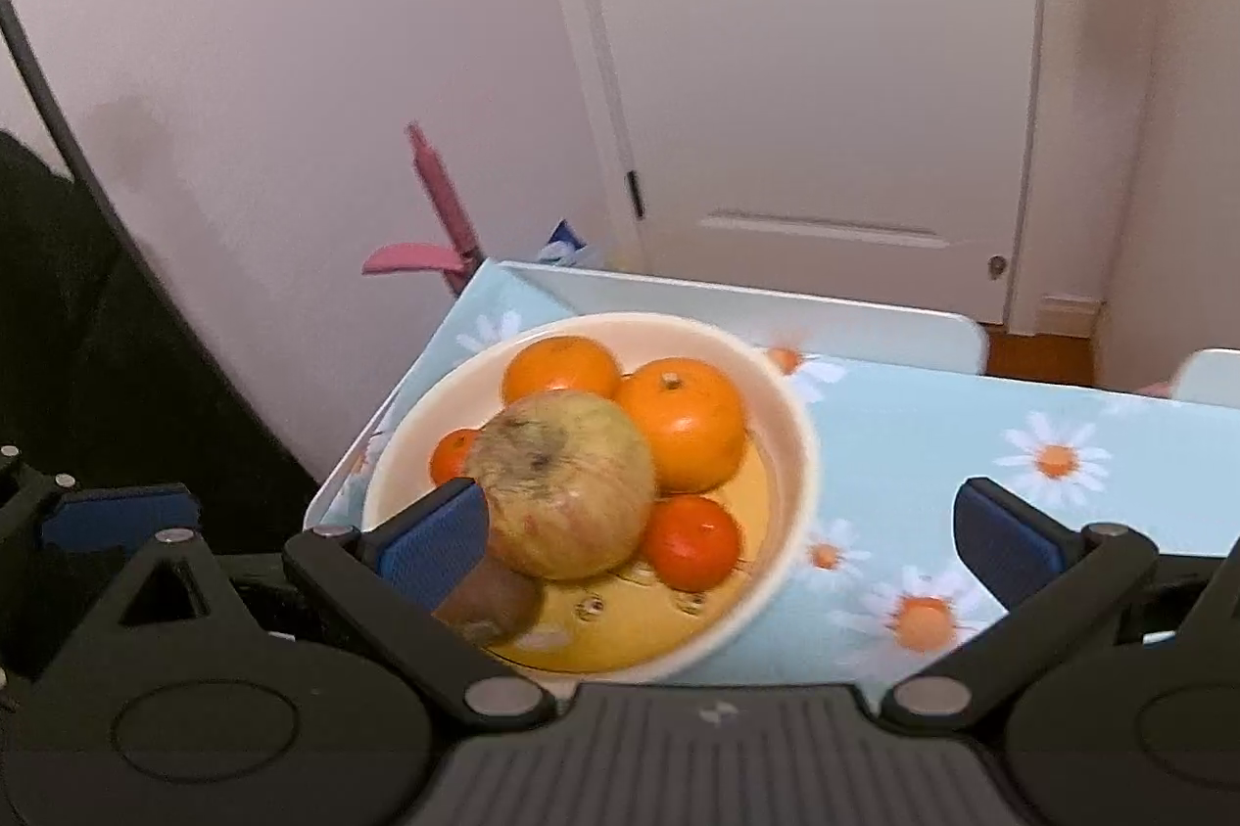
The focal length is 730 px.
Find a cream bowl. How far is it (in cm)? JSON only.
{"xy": [789, 426], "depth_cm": 31.0}
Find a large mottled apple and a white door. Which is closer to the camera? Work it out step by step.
Large mottled apple: at (564, 494), depth ≈ 23.7 cm
White door: at (804, 5), depth ≈ 110.3 cm
Comparison: 23.7 < 110.3
Closer to the camera: large mottled apple
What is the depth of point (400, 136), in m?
0.914
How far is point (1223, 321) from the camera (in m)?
0.643
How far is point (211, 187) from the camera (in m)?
0.639
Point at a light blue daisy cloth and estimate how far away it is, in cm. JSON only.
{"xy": [1098, 396], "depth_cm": 32.7}
